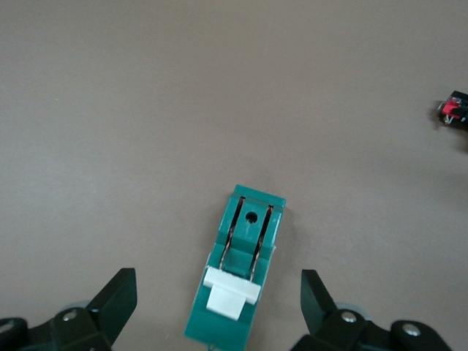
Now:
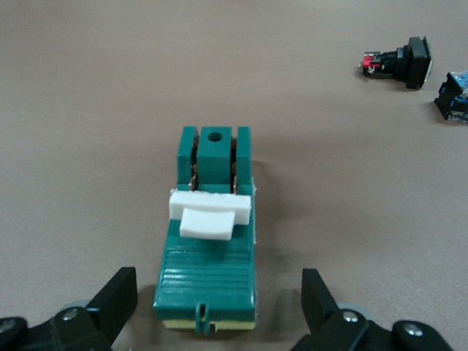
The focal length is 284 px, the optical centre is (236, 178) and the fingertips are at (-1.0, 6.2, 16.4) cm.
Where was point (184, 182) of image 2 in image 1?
[221, 243]
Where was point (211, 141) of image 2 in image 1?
[247, 220]
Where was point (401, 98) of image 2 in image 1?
[463, 164]
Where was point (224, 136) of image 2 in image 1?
[259, 217]
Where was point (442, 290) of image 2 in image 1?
out of view
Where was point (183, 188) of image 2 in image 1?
[218, 248]
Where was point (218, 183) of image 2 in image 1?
[245, 251]
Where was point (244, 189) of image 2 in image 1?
[263, 262]
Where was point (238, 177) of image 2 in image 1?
[260, 252]
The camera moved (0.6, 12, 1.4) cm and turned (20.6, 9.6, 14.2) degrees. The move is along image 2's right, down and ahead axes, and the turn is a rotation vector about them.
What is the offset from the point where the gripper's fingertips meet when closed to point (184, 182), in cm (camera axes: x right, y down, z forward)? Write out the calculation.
Same point in image 1: (221, 243)
Lens distortion: small
With the camera's turn undone = (221, 243) rotated by (-20.6, -9.6, -14.2) degrees = (200, 377)
Parallax in y = 377 − 182 = 195 px
Pixels from centre = 377 − 178 = 199 px
Depth = (focal length × move down − pixels from centre × move ahead) / parallax = (284 × 12 − 199 × 1.4) / 195 = (3408 − 278.6) / 195 = 3129.4 / 195 = 16.0 cm
Right of the camera = (x − centre x) × depth / focal length = (184 − 236) × 16.0 / 284 = -2.9 cm
Down from the camera = (y − centre y) × depth / focal length = (182 − 178) × 16.0 / 284 = 0.2 cm
From the fingertips = (right, down, depth) − fingertips = (-2.9, 0.2, 16.0) − (-1.0, 6.2, 16.4) = (-1.9, -6.0, -0.4) cm
Would the fingertips close on that exact spot? no
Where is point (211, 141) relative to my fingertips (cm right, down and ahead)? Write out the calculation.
Same point in image 1: (247, 220)
Lens distortion: small
With the camera's turn undone = (247, 220) rotated by (-20.6, -9.6, -14.2) degrees = (223, 337)
Parallax in y = 337 − 141 = 196 px
Pixels from centre = 337 − 178 = 159 px
Depth = (focal length × move down − pixels from centre × move ahead) / parallax = (284 × 12 − 159 × 1.4) / 196 = (3408 − 222.6) / 196 = 3185.4 / 196 = 16.3 cm
Right of the camera = (x − centre x) × depth / focal length = (211 − 236) × 16.3 / 284 = -1.4 cm
Down from the camera = (y − centre y) × depth / focal length = (141 − 178) × 16.3 / 284 = -2.1 cm
From the fingertips = (right, down, depth) − fingertips = (-1.4, -2.1, 16.3) − (-1.0, 6.2, 16.4) = (-0.4, -8.3, -0.1) cm
Would the fingertips close on that exact spot? no
